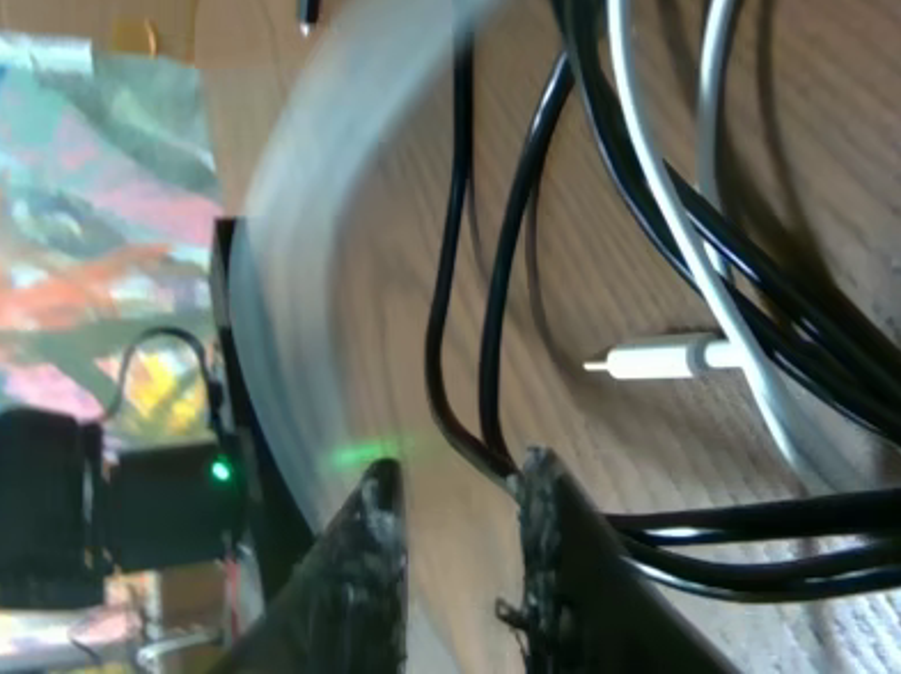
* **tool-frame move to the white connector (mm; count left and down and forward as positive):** (-39, -2, 39)
